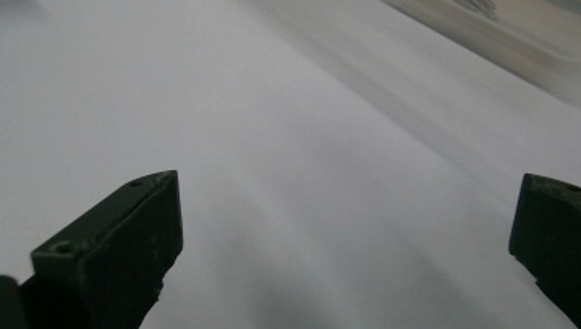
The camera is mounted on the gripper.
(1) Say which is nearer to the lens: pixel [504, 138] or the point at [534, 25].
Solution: pixel [504, 138]
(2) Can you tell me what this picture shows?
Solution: Two dark gripper fingers are held over a mostly bare white surface, with part of a pale container holding something metallic in the top right corner.
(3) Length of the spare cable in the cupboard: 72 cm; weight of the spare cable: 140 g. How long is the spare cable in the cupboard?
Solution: The spare cable is 72 cm long.
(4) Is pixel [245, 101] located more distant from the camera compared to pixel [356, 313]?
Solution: yes
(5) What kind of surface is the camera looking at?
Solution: A plain white surface
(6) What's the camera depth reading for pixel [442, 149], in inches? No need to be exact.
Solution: 6
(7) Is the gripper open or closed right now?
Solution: The gripper is open.
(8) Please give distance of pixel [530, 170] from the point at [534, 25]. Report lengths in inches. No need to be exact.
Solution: 4
